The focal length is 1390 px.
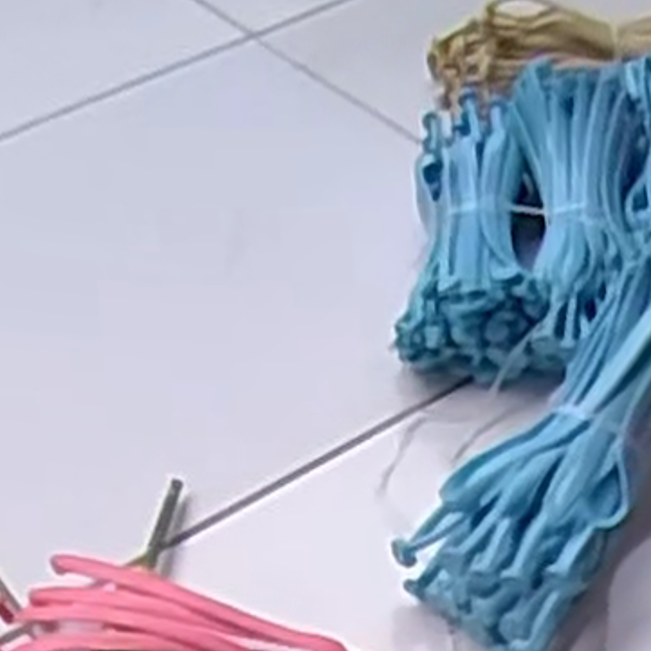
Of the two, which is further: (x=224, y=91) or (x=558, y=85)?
(x=224, y=91)

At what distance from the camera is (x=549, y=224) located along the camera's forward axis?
0.75 m

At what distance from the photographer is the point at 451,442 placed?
69.7cm

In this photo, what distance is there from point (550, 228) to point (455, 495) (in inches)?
7.34

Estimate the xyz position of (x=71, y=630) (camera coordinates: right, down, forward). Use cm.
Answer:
(-11.1, 13.3, 59.3)

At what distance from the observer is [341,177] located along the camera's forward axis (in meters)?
1.02

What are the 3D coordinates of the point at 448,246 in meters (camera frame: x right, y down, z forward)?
(0.064, -0.041, 0.745)

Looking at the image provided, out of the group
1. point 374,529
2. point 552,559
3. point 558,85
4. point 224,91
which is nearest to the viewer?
point 552,559

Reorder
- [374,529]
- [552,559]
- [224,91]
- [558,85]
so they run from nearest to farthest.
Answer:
[552,559] → [374,529] → [558,85] → [224,91]

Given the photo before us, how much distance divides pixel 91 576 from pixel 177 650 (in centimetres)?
5.5

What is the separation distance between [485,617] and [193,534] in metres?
0.15

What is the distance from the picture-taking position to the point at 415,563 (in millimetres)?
611

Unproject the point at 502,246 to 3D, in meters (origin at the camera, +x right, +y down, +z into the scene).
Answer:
(0.093, -0.041, 0.745)

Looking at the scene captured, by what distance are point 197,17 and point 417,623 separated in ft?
2.16

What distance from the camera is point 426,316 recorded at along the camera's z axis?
708 millimetres

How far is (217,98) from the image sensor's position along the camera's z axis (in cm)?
99.4

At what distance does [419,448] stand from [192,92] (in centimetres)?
40.4

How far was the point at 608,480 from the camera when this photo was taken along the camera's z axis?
1.998 ft

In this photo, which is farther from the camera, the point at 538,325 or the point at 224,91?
the point at 224,91

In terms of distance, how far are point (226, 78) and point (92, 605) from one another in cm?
49.1

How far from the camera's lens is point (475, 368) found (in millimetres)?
717

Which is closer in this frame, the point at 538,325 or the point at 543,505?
the point at 543,505

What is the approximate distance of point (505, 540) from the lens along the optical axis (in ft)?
1.95
